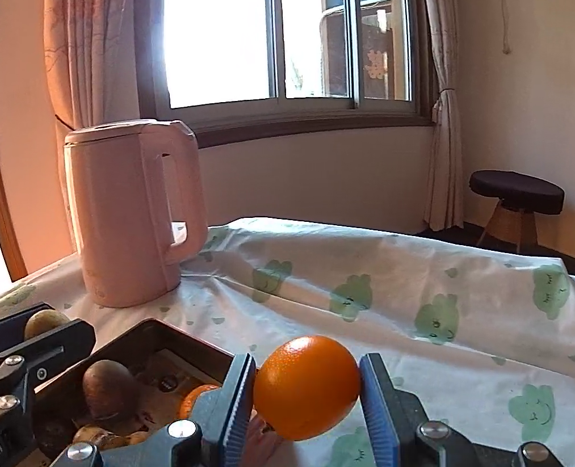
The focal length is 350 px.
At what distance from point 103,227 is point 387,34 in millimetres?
2081

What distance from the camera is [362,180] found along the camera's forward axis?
1791 mm

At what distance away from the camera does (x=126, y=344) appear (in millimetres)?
266

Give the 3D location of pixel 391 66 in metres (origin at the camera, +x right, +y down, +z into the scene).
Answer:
(0.629, -1.059, 1.926)

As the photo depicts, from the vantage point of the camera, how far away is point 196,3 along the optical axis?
3.642 ft

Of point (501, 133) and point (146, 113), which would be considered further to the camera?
point (501, 133)

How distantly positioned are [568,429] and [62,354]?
13.05 inches

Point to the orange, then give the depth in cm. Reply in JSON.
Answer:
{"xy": [307, 387], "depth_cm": 9.9}

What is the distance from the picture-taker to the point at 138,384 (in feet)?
0.857

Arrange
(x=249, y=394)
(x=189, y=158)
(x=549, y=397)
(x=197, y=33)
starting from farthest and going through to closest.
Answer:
1. (x=197, y=33)
2. (x=189, y=158)
3. (x=549, y=397)
4. (x=249, y=394)

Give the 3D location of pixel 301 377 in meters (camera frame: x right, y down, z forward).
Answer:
(0.004, 0.044, 0.101)

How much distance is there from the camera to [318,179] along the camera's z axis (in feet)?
5.219

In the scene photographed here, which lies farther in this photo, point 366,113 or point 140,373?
point 366,113

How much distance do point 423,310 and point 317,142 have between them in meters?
1.311

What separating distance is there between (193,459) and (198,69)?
137.8 centimetres

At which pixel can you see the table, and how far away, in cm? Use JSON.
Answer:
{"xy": [499, 353], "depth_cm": 26.4}

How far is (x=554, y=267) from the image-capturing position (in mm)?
287

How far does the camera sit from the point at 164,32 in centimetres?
100.9

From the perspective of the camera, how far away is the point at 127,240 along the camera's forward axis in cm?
38.0
